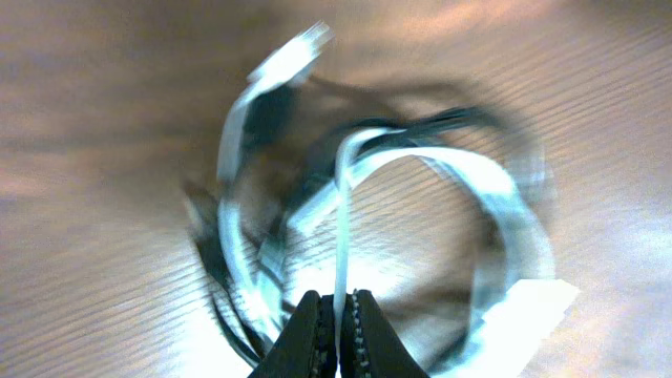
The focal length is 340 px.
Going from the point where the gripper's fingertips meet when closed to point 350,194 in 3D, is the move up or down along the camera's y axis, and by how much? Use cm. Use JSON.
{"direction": "up", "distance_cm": 3.1}

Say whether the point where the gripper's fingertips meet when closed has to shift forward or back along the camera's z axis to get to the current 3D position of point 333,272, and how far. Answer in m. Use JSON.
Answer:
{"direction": "forward", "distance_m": 0.074}

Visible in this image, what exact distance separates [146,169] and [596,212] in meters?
0.245

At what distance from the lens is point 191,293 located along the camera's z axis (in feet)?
0.508

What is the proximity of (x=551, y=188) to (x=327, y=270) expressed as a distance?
0.445 ft

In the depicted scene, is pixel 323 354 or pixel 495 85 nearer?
pixel 323 354

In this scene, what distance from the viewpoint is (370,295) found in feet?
0.291

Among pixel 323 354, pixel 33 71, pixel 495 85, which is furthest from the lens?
pixel 495 85

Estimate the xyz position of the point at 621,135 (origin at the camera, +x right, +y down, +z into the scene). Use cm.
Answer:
(16.8, -3.2, 20.0)

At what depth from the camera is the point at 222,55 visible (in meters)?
0.148

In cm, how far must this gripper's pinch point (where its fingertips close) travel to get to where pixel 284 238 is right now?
7.1

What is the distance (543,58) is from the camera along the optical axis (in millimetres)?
183

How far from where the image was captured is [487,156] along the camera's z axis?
182 mm

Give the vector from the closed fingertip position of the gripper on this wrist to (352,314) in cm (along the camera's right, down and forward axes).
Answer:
(0.4, -0.2, -1.0)

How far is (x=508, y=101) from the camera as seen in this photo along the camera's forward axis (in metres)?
0.181

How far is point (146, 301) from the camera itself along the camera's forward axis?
0.151 meters

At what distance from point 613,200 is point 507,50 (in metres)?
0.114

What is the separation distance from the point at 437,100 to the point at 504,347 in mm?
147

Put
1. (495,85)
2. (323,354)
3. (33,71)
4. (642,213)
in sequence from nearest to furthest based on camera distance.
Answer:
(323,354) → (33,71) → (495,85) → (642,213)

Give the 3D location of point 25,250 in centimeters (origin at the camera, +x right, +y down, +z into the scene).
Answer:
(-12.9, 2.5, 13.9)

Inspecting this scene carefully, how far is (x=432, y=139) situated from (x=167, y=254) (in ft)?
0.449

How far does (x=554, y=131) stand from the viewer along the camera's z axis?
190 millimetres

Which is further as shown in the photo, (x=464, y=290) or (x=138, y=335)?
(x=464, y=290)

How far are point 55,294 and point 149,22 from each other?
4.77 inches

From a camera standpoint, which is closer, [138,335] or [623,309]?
[138,335]

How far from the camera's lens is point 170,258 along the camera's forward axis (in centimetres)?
15.1

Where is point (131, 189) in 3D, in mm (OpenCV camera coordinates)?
(-89, 0, 145)
